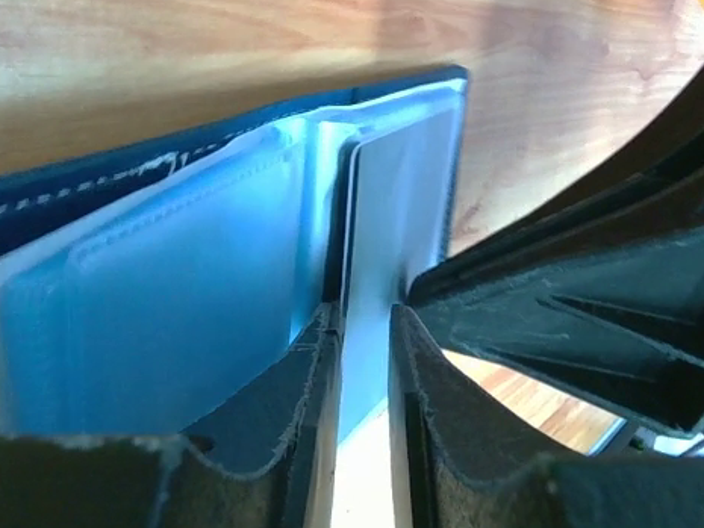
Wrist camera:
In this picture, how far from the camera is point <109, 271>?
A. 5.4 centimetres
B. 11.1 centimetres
B
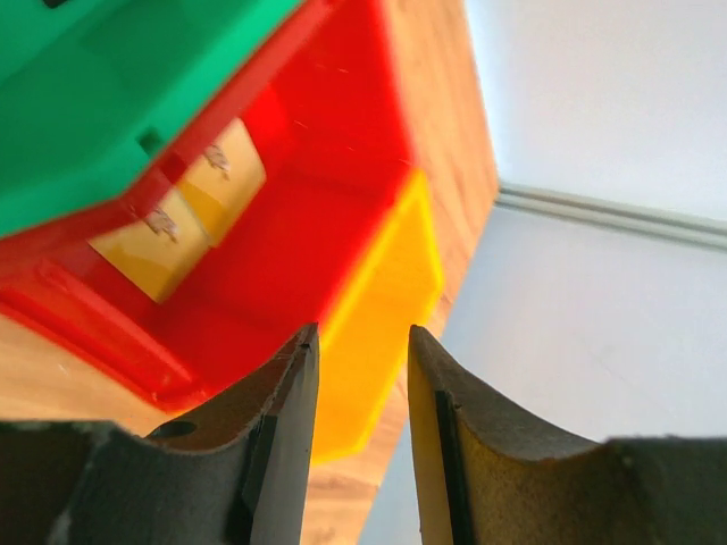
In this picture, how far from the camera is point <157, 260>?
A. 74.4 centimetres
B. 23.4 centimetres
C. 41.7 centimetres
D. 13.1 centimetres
B
